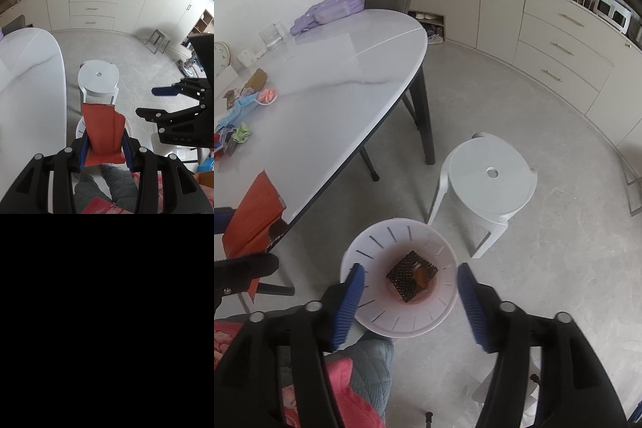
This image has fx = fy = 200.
(1) Compute the norm of the vector from the white table near (331, 99) to the spot at pixel (528, 63). Give it in centimetres. Leave out the unit.
Solution: 183.7
(2) Estimate the distance between the camera and the spot at pixel (295, 184). Give it in centimetres. Leave out the unit.
Solution: 22.0
(3) Taking depth into account, what's the distance between the white plastic stool near (489, 187) and the white slotted trash bin near (399, 278)? Give it in centimetres. Leave out the unit.
Solution: 37.6
(4) If I'm looking through this camera, how far away is the white table near (331, 99)? Give it in centimetres. Leave out the unit.
Solution: 26.9
(5) What is the distance between the spot at pixel (512, 181) and the spot at pixel (295, 184), measured point to point? Give it in centimetres. Leave out the unit.
Solution: 55.5
